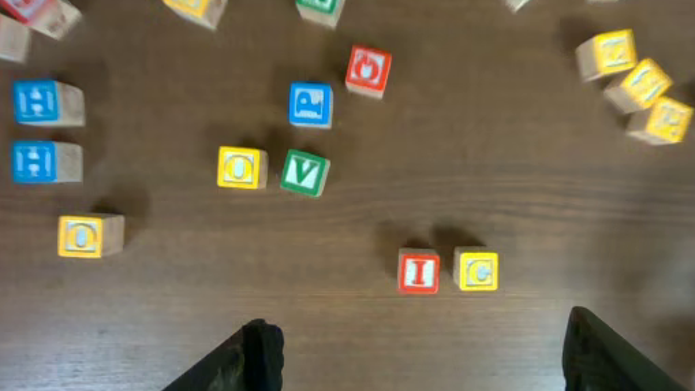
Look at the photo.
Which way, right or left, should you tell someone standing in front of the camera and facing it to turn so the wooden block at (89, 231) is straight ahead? right
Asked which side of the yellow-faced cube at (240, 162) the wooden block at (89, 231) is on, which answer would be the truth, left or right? left
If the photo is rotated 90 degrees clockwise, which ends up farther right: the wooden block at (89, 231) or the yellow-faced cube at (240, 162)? the yellow-faced cube
